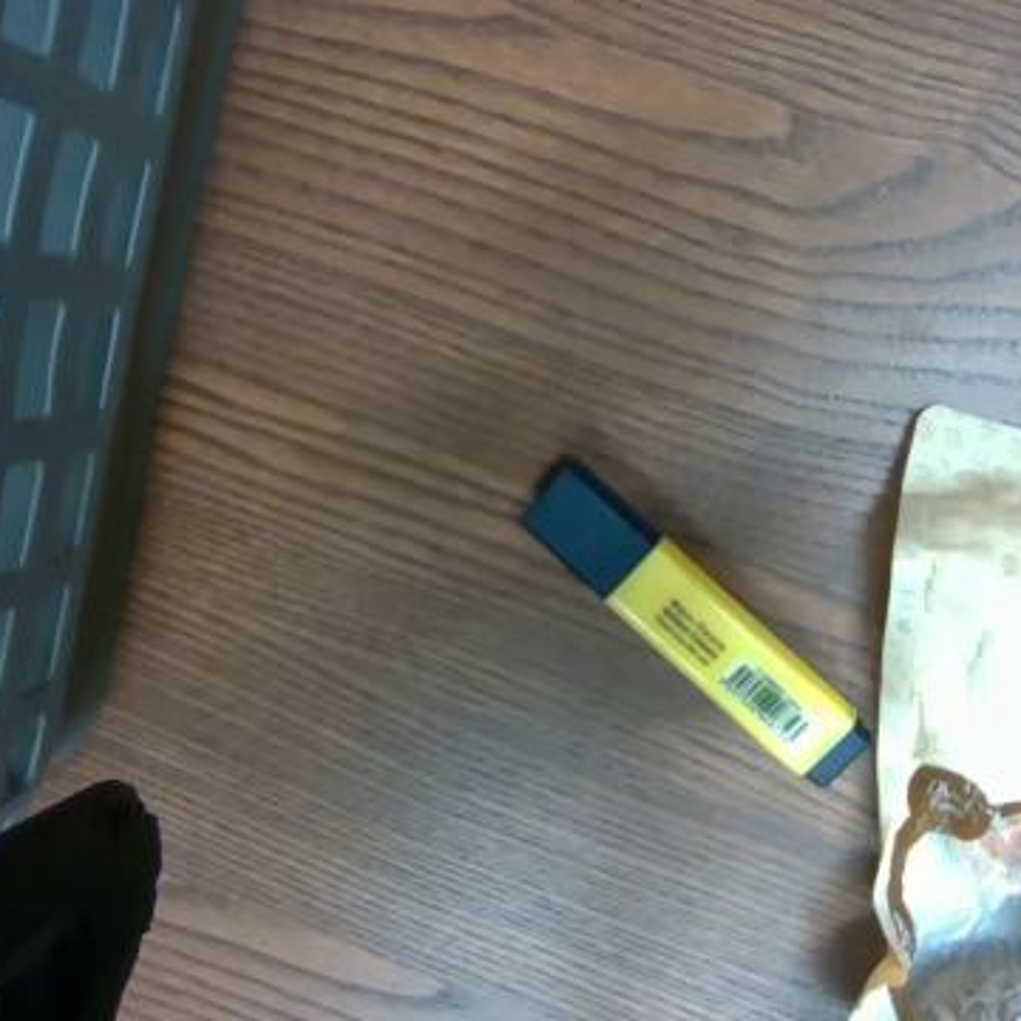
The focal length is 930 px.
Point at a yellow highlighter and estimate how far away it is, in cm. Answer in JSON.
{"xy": [588, 526], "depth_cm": 25.2}
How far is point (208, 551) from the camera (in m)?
0.280
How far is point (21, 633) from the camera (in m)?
0.220
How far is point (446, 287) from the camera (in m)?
0.263
